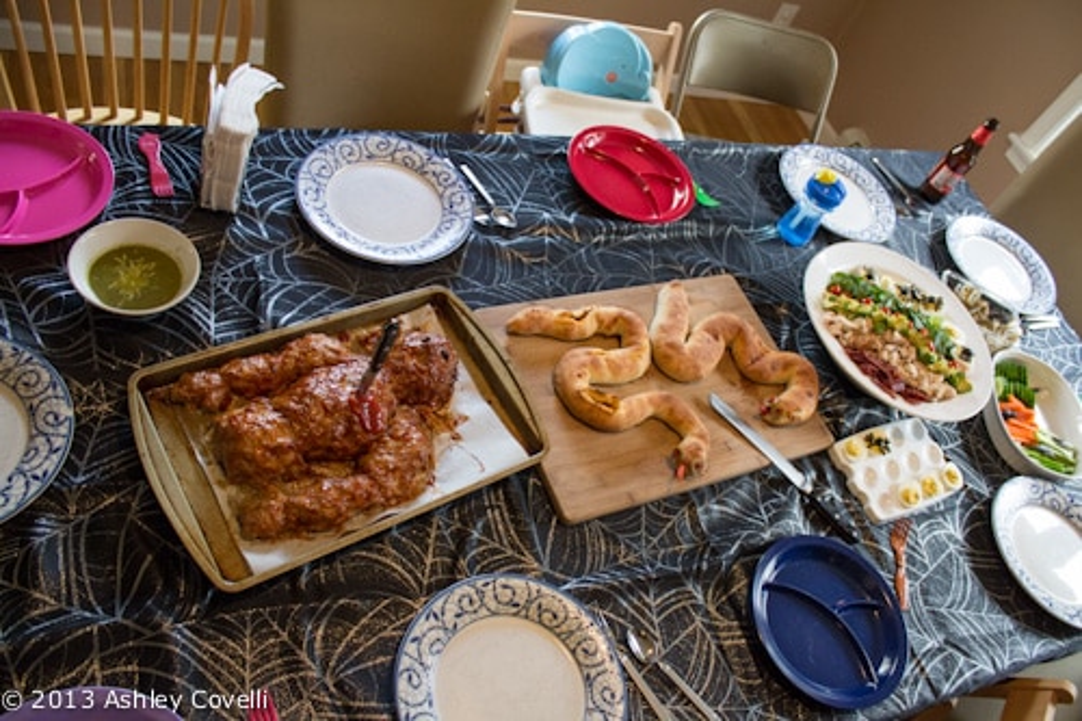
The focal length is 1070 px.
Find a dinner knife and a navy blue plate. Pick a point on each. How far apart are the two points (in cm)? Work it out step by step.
Dinner knife: at (784, 468), depth: about 132.1 cm
Navy blue plate: at (829, 622), depth: about 120.4 cm
Offset across the image: about 16.4 cm
Depth offset = 132.1 - 120.4 = 11.7 cm
Straight-line distance = sqrt(offset across the image^2 + depth offset^2) = sqrt(16.4^2 + 11.7^2) = 20.1 cm
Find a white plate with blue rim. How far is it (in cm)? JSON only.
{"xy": [384, 198], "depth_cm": 139.1}
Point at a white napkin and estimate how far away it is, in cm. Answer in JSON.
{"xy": [230, 133], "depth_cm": 122.3}
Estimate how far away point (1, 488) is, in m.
1.019
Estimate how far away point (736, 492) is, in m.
1.298
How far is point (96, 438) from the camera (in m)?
1.101
